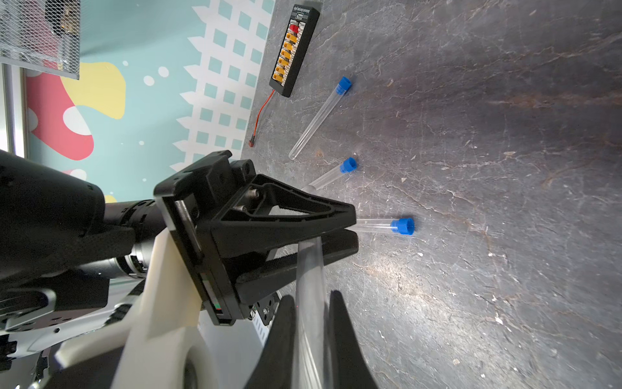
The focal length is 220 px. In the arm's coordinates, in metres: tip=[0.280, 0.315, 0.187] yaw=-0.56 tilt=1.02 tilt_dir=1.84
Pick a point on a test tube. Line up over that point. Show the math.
Test tube: at (344, 84)
Spot straight below the gripper: (449, 266)
Offset right in the image ≈ -0.108 m
Offset up in the image ≈ 0.220 m
Image right, in the arm's axes = (cos(yaw), sin(yaw)) = (cos(-0.56), sin(-0.56)) = (0.847, -0.531)
Image up, in the arm's axes = (-sin(yaw), cos(yaw)) = (0.531, 0.847)
Move = offset right * image right + offset up * image up = -0.108 * (0.847, -0.531) + 0.220 * (0.531, 0.847) = (0.025, 0.244) m
New position = tip + move = (0.280, 0.315) + (0.025, 0.244) = (0.305, 0.559) m
Length of the move = sqrt(0.025^2 + 0.244^2) = 0.245 m
Already lined up (within 0.02 m)? 0.245 >= 0.02, so no
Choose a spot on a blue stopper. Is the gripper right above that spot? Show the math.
Blue stopper: at (348, 166)
Spot straight below the gripper: (449, 266)
Offset right in the image ≈ -0.106 m
Offset up in the image ≈ 0.108 m
Image right, in the arm's axes = (cos(yaw), sin(yaw)) = (cos(-0.56), sin(-0.56)) = (0.847, -0.531)
Image up, in the arm's axes = (-sin(yaw), cos(yaw)) = (0.531, 0.847)
Move = offset right * image right + offset up * image up = -0.106 * (0.847, -0.531) + 0.108 * (0.531, 0.847) = (-0.032, 0.148) m
New position = tip + move = (0.280, 0.315) + (-0.032, 0.148) = (0.248, 0.463) m
Length of the move = sqrt((-0.032)^2 + 0.148^2) = 0.151 m
Lined up (within 0.02 m)? 0.151 >= 0.02, so no
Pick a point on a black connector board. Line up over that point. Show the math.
Black connector board: at (305, 15)
Spot straight below the gripper: (449, 266)
Offset right in the image ≈ -0.183 m
Offset up in the image ≈ 0.374 m
Image right, in the arm's axes = (cos(yaw), sin(yaw)) = (cos(-0.56), sin(-0.56)) = (0.847, -0.531)
Image up, in the arm's axes = (-sin(yaw), cos(yaw)) = (0.531, 0.847)
Move = offset right * image right + offset up * image up = -0.183 * (0.847, -0.531) + 0.374 * (0.531, 0.847) = (0.044, 0.414) m
New position = tip + move = (0.280, 0.315) + (0.044, 0.414) = (0.324, 0.729) m
Length of the move = sqrt(0.044^2 + 0.414^2) = 0.416 m
Already lined up (within 0.02 m)? 0.416 >= 0.02, so no
